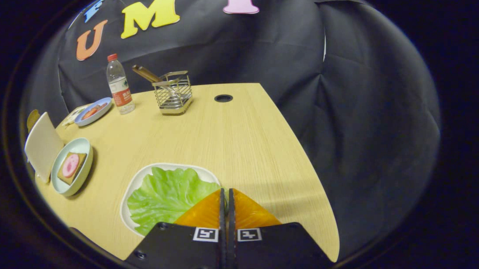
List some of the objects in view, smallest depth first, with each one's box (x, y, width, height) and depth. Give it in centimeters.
1. green lettuce leaf: [127, 167, 93, 69], 15.2 cm
2. white plate: [120, 163, 100, 74], 19.0 cm
3. plastic water bottle: [106, 54, 29, 61], 31.0 cm

